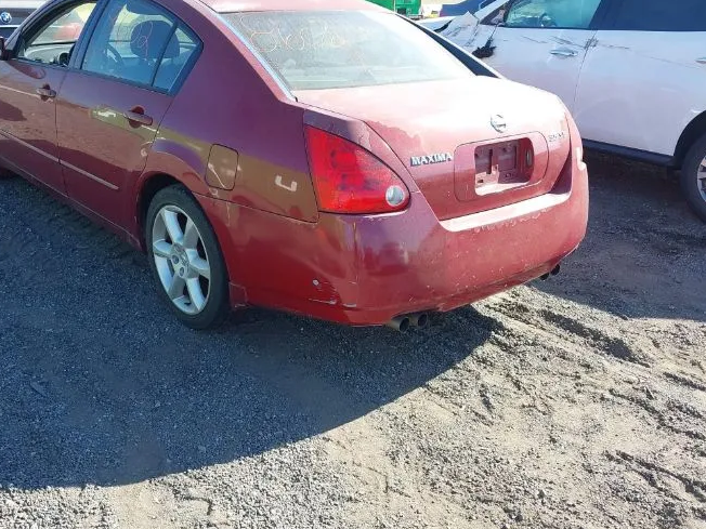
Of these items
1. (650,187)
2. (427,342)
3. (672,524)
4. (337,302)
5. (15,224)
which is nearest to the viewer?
(672,524)

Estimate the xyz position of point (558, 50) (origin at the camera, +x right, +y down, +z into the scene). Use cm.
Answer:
(167, -174, 665)

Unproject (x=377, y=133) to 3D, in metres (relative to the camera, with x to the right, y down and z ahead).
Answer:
(0.10, -0.53, 3.27)

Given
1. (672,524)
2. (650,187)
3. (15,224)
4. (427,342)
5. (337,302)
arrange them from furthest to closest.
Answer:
(650,187), (15,224), (427,342), (337,302), (672,524)

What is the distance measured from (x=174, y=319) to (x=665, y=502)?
2.47 meters

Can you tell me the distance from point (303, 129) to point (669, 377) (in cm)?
205

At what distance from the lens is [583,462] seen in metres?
3.16

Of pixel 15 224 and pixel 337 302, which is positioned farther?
pixel 15 224

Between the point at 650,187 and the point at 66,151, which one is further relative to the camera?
the point at 650,187

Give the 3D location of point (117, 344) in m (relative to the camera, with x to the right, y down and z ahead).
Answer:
(-1.17, 0.40, 3.93)

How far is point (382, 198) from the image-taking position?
3232 mm

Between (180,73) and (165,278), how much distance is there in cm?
106

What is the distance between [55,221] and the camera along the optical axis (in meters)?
5.50

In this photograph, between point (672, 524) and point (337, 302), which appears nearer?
point (672, 524)

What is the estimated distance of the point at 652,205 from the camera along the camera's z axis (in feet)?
20.9

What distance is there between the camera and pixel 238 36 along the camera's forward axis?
12.5 ft

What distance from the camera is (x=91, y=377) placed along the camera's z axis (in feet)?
11.9

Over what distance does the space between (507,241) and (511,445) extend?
906mm

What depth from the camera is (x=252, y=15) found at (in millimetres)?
4032

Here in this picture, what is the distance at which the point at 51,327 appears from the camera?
13.4 feet

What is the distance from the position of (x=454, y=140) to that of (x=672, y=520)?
5.56 ft

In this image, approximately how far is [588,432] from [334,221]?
4.47 ft

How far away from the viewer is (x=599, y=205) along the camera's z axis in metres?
6.35
